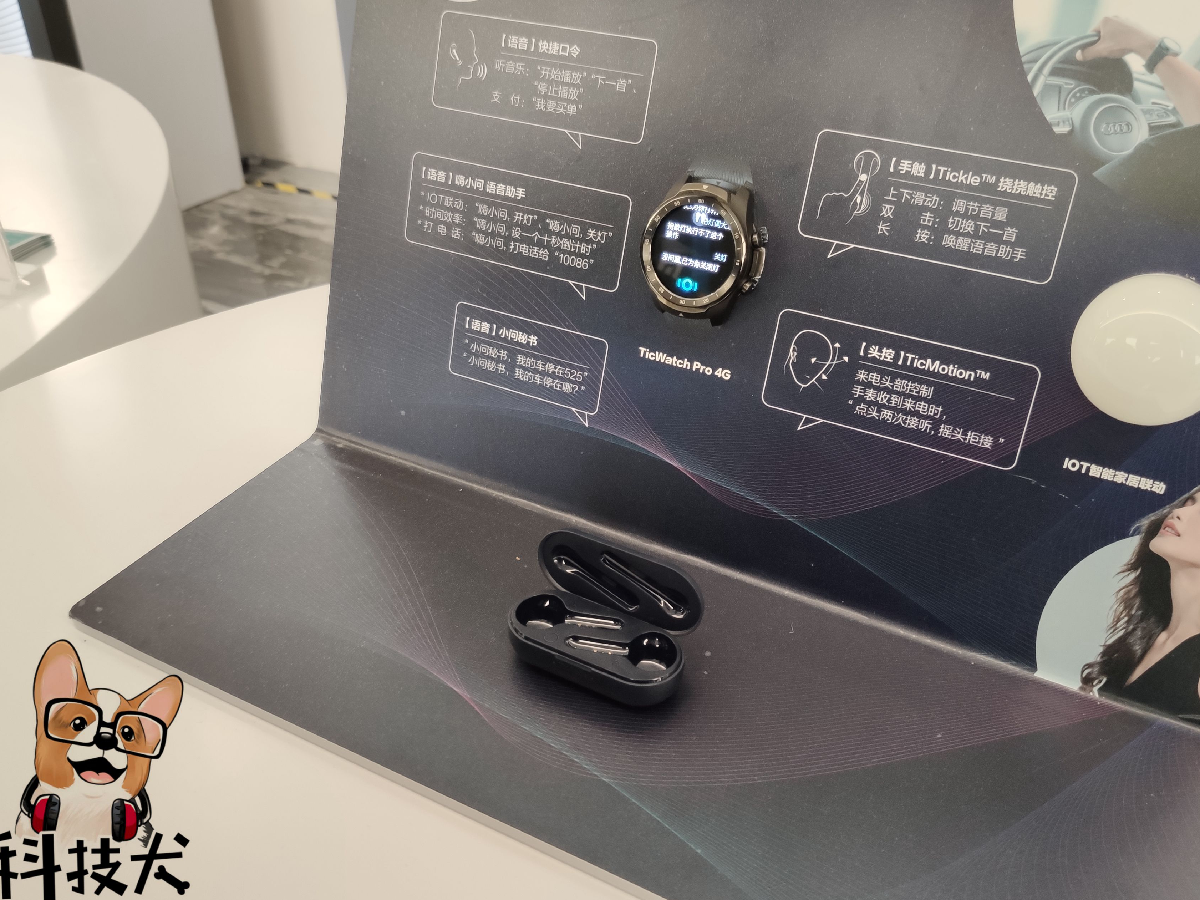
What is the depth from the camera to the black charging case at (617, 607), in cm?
39.7
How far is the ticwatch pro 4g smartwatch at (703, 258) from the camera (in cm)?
42.4
